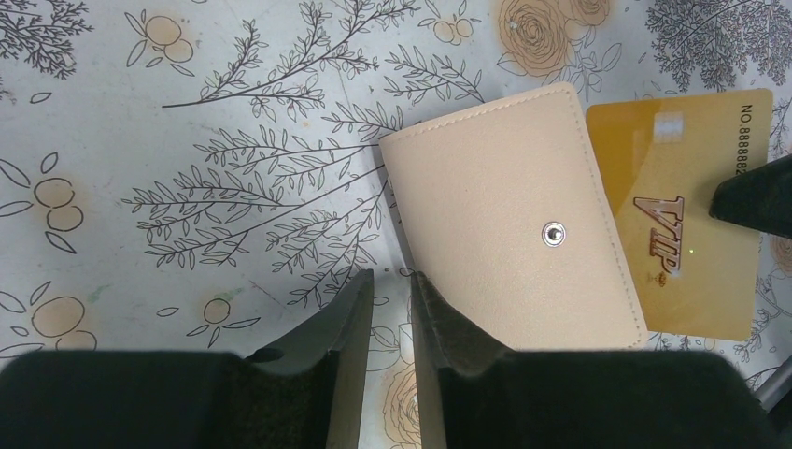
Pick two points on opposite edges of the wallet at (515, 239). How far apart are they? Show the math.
Actual size ≈ 7.3 cm
Opposite edges: (418, 268), (610, 211)
Size in pixels = √((610 − 418)² + (268 − 211)²) = 200 px
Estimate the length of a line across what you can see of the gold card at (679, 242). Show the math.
Actual size ≈ 8.3 cm
Opposite edges: (679, 97), (679, 333)
Size in pixels = 333 − 97 = 236 px
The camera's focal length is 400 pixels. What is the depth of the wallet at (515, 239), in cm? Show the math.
Depth = focal length × actual size ÷ size in pixels = 400 × 7.3 ÷ 200 = 14.6 cm
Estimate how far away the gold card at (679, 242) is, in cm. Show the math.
Depth = focal length × actual size ÷ size in pixels = 400 × 8.3 ÷ 236 = 14.1 cm
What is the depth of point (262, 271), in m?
0.14
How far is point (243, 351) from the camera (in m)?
0.14
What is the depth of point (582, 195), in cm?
14.4
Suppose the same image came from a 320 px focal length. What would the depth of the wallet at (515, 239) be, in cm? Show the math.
Depth = focal length × actual size ÷ size in pixels = 320 × 7.3 ÷ 200 = 11.7 cm
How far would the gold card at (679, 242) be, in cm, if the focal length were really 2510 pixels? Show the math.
Depth = focal length × actual size ÷ size in pixels = 2510 × 8.3 ÷ 236 = 88.3 cm
